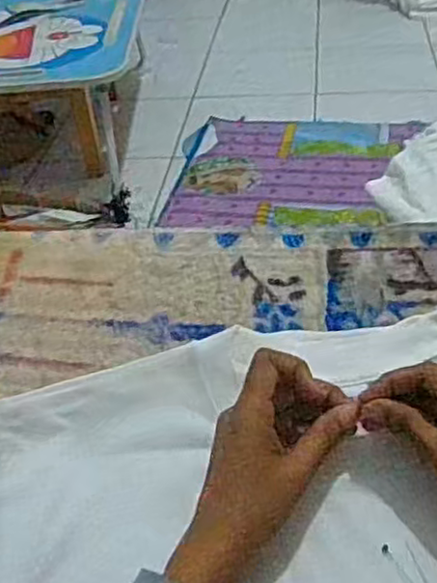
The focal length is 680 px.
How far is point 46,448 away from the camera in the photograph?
45.7cm

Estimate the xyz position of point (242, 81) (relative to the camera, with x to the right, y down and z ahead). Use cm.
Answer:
(6.3, -54.8, 179.0)

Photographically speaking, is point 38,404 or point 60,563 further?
point 38,404

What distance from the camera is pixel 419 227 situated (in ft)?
1.907

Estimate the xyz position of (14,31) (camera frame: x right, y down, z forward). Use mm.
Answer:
(-418, -534, 1412)

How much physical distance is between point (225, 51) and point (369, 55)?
15.89 inches

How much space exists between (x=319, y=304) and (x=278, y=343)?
0.264 feet

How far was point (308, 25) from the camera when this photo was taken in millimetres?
2058

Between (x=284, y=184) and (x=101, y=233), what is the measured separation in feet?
2.645

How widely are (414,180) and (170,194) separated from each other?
20.42 inches

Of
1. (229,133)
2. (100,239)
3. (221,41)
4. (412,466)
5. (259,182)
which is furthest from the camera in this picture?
(221,41)

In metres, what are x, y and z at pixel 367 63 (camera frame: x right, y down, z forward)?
(0.400, -0.613, 1.841)

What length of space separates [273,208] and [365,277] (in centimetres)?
72.0

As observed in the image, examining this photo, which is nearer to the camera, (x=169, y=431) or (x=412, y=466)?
(x=412, y=466)

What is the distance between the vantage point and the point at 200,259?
0.585 metres

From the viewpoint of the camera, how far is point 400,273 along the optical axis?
553mm

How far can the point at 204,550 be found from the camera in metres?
0.366

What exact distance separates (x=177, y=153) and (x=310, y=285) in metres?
0.992

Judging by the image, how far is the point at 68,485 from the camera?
1.459 ft

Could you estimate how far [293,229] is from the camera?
59.6 centimetres

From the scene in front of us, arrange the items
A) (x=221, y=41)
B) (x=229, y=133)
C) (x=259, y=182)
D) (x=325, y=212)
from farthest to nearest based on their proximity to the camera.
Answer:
(x=221, y=41)
(x=229, y=133)
(x=259, y=182)
(x=325, y=212)

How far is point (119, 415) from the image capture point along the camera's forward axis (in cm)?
46.8
